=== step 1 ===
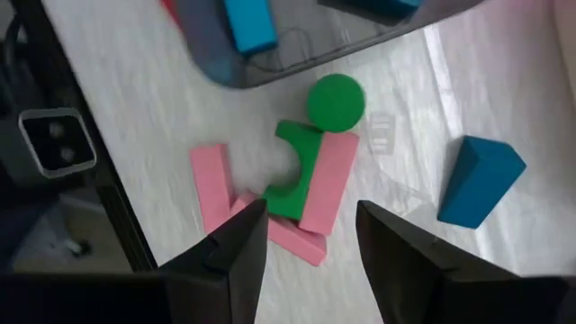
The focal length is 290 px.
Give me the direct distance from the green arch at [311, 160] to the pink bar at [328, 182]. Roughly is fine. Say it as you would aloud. twenty-one millimetres
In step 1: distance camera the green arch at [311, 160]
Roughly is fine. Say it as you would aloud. one hundred ninety-four millimetres
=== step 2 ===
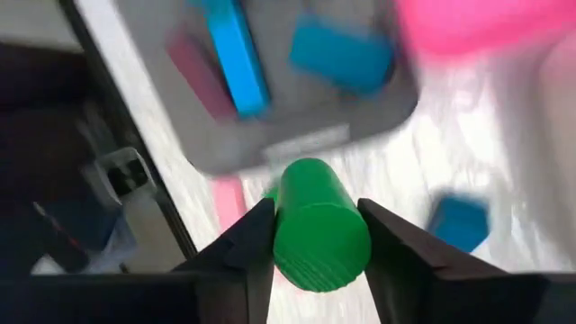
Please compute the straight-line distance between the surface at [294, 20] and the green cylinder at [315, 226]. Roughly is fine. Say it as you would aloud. one hundred seventy-four millimetres
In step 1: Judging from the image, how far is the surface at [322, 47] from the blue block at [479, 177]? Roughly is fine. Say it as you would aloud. one hundred thirty-four millimetres
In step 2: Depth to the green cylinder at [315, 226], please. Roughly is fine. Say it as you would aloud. eighty millimetres
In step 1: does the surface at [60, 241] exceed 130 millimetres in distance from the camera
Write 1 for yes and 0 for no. 1
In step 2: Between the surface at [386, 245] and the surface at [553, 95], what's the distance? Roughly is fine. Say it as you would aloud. one hundred seventy-one millimetres
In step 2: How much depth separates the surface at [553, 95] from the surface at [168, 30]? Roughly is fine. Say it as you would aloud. seventy-seven millimetres
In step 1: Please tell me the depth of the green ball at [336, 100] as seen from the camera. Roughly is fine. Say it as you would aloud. one hundred forty-five millimetres
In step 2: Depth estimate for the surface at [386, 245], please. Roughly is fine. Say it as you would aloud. seventy-eight millimetres
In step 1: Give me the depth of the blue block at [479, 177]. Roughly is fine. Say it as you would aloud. one hundred eighty-nine millimetres
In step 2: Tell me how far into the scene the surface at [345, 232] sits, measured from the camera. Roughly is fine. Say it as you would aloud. eighty-one millimetres
